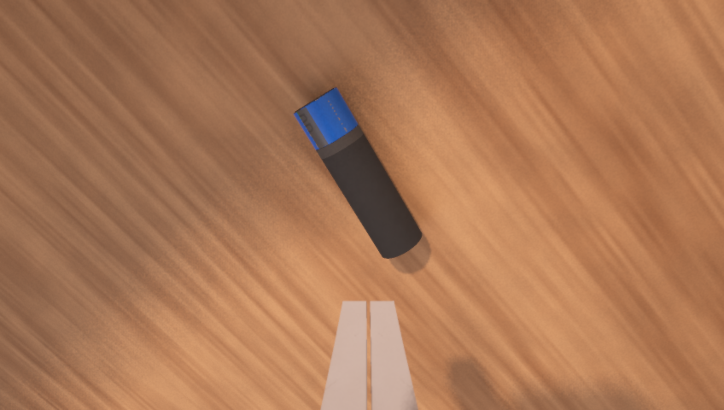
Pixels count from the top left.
Operator: What's the depth of the battery at (359, 173) in this frame? Answer in metres.
Robot: Approximately 0.16 m.
Operator: What's the depth of the spot at pixel (404, 318) in this frame? Answer in metres.
Robot: Approximately 0.20 m.
Operator: What's the depth of the spot at pixel (444, 366) in this frame? Answer in metres.
Robot: Approximately 0.21 m.
Operator: What's the depth of the spot at pixel (599, 388) in this frame? Answer in metres.
Robot: Approximately 0.20 m.
Operator: What's the depth of the spot at pixel (444, 251) in this frame? Answer in metres.
Robot: Approximately 0.19 m.
